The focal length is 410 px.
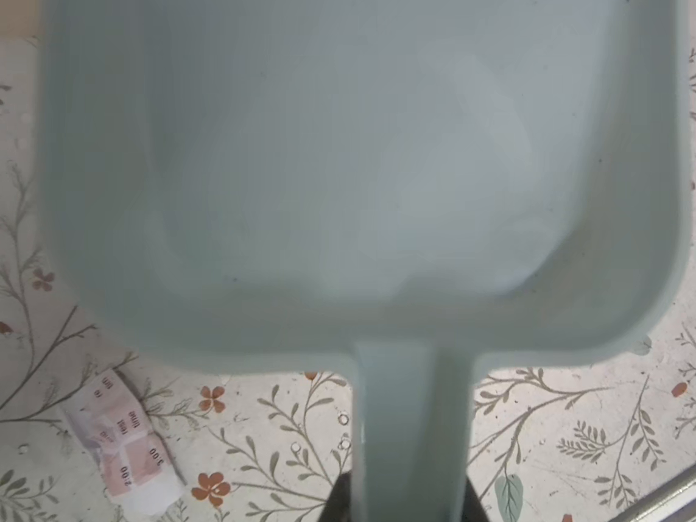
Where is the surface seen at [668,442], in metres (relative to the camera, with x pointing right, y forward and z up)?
(0.169, 0.195, -0.090)

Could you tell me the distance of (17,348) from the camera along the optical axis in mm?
240

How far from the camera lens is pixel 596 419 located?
19.9 cm

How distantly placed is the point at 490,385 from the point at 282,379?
0.356 ft

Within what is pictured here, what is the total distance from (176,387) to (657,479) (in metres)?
0.26

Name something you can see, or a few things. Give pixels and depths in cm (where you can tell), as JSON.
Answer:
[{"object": "pinkish scrap", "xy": [130, 455], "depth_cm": 22.3}, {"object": "dustpan", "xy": [357, 120]}]

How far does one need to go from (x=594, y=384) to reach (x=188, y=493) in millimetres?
223

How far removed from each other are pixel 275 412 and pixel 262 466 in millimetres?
29

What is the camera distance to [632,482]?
0.20 meters

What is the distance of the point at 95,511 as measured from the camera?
0.24 meters

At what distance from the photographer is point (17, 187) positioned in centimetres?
23.2

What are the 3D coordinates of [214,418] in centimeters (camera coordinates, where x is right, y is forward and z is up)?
(-6.9, 22.8, -7.8)

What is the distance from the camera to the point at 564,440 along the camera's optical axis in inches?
7.97

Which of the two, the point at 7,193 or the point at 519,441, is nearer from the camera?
the point at 519,441

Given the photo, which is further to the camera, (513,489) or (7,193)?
(7,193)

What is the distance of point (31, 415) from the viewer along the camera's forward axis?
0.24 m

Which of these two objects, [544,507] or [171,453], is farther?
[171,453]

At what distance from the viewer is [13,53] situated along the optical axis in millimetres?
226
